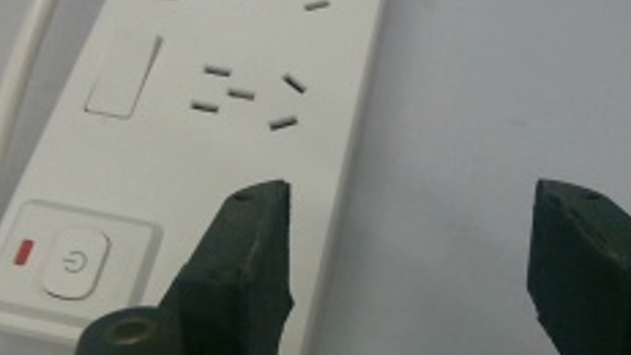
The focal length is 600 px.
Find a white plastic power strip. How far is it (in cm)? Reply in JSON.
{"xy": [211, 102], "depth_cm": 17.3}
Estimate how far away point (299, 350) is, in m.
0.146
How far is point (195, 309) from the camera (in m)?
0.073
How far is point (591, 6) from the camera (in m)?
0.225
